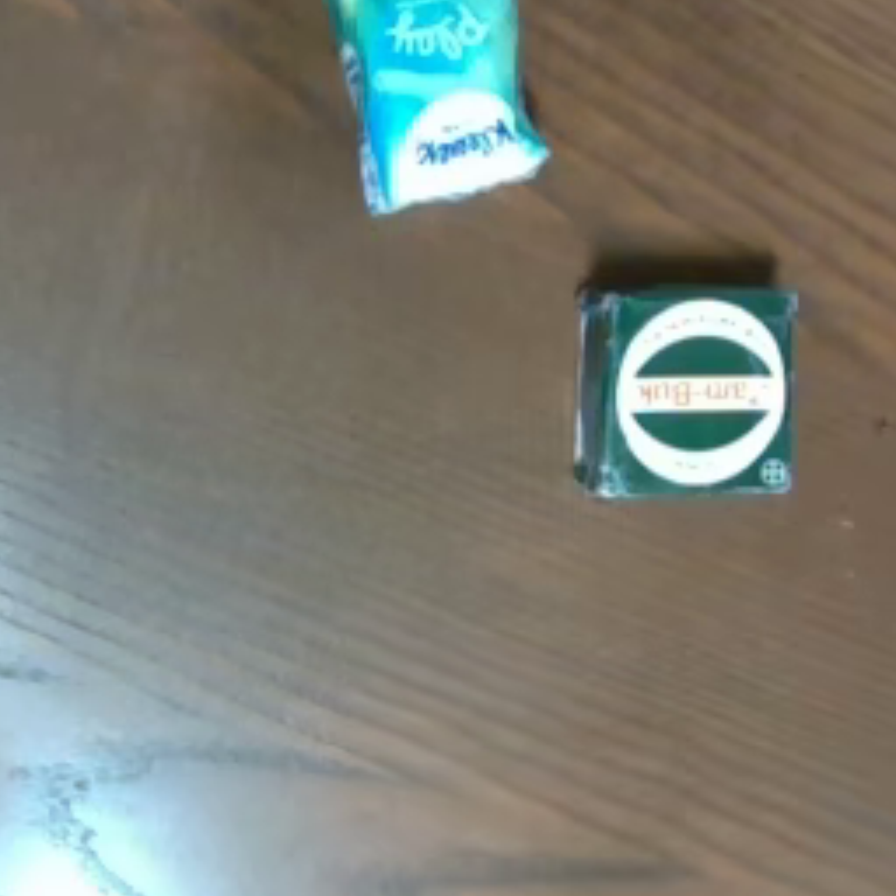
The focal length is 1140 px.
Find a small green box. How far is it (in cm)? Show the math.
Pixel: (687, 348)
Edge pixels: (579, 392), (792, 392)
Apparent size = 792 - 579 = 213 px
True size ~ 6.7 cm
Depth = focal length * true size / apparent size = 1140 * 6.7 / 213 = 35.9 cm
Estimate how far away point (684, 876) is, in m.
0.38
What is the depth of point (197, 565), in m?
0.35
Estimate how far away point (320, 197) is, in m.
0.35
